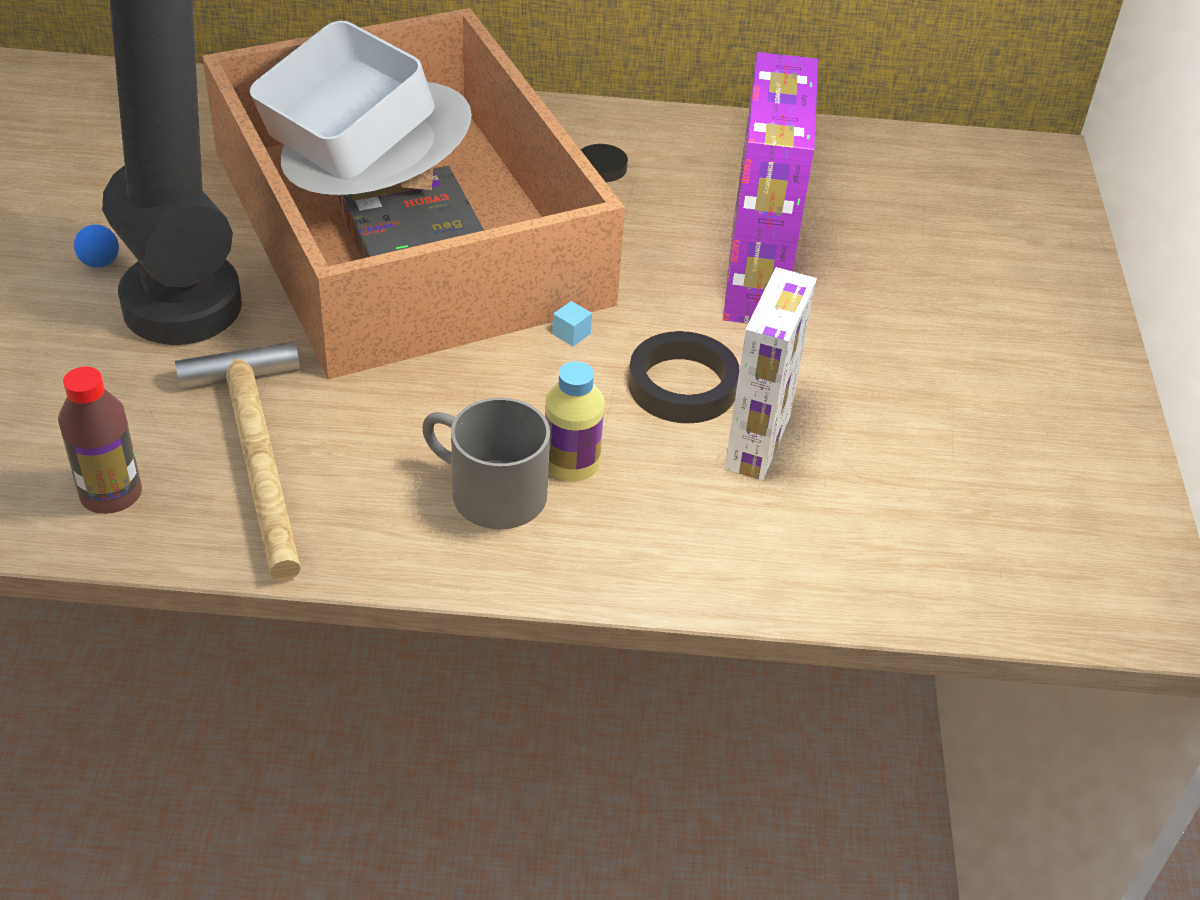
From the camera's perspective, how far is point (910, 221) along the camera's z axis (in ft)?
5.446

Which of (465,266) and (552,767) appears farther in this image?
(552,767)

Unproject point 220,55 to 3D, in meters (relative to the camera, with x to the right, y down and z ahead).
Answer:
(-0.398, -0.413, 1.602)

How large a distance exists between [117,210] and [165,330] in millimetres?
119

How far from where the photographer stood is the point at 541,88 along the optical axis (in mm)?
1858

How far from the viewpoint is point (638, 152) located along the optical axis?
1.727 meters

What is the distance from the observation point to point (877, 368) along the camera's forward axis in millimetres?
1484

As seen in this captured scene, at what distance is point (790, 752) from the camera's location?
7.358 feet

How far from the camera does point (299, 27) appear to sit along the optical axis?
5.978 feet

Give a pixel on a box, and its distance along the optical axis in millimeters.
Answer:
(769, 372), 1280 millimeters

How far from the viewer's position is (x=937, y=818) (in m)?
2.176

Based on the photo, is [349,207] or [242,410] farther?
[349,207]

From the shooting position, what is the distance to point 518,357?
1.468 meters

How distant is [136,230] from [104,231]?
156mm

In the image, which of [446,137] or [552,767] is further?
[552,767]

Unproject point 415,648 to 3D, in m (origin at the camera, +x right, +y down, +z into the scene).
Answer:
(-0.283, 0.304, 2.342)

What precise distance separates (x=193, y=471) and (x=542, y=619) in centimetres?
34.5

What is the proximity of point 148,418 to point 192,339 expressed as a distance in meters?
0.104
